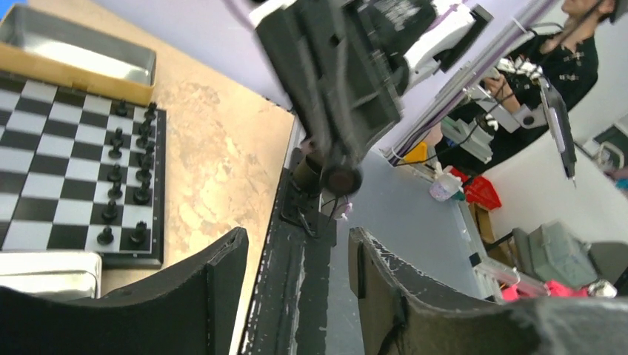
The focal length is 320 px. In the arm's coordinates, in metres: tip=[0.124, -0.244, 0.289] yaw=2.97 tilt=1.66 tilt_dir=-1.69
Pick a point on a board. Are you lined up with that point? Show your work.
Board: at (59, 122)
Where the gripper would land if it went straight down: below the picture
Offset right in the picture ≈ -0.239 m
Offset up in the picture ≈ 0.266 m
Picture right, in the arm's axes = (cos(yaw), sin(yaw)) = (cos(2.97), sin(2.97)) = (-0.985, 0.171)
Picture up, in the arm's axes = (-sin(yaw), cos(yaw)) = (-0.171, -0.985)
Move = offset right × picture right + offset up × picture up = -0.239 × (-0.985, 0.171) + 0.266 × (-0.171, -0.985) = (0.190, -0.303) m
Goal = tip + move = (0.124, -0.244) + (0.190, -0.303) = (0.314, -0.547) m
Length of the move = √(0.190² + (-0.303)²) = 0.358 m
Lined up (within 0.02 m)? 0.358 ≥ 0.02, so no
